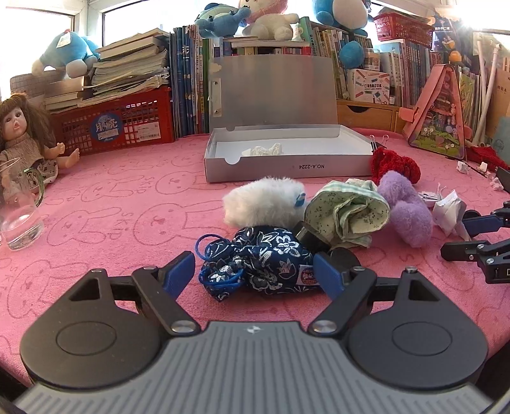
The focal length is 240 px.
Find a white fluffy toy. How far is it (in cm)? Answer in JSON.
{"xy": [266, 202], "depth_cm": 17.7}
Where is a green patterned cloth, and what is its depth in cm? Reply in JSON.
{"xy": [349, 210], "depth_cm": 17.8}
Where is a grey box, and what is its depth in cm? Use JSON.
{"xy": [303, 158], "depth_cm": 31.6}
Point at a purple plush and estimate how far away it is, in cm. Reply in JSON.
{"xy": [410, 214], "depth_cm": 17.4}
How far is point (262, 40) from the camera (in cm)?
50.4
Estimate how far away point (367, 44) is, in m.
0.543
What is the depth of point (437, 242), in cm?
19.4
